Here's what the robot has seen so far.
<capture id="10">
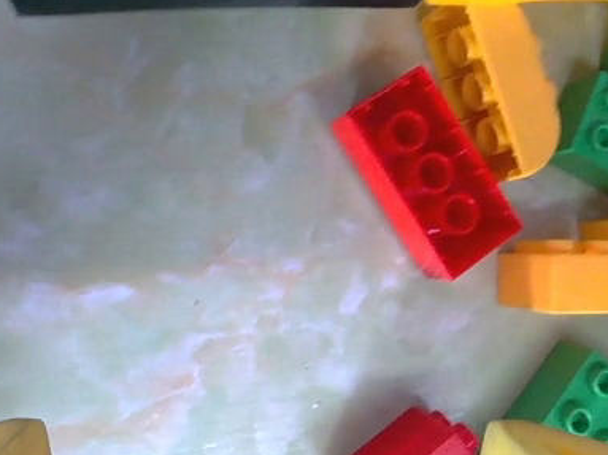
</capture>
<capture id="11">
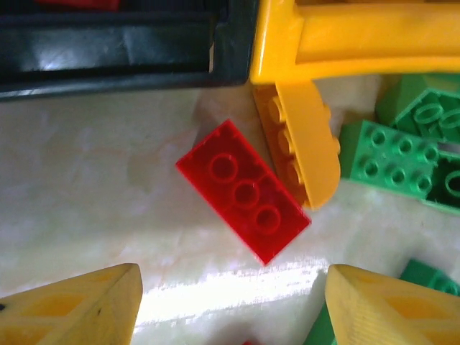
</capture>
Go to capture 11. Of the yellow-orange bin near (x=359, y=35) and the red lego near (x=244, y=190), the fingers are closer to the red lego.
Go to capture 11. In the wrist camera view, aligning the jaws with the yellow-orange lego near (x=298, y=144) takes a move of 0.028 meters to the right and 0.023 meters up.
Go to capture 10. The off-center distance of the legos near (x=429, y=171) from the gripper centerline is 0.053 meters to the right.
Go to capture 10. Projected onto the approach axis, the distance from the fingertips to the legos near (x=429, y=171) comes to 0.118 meters.
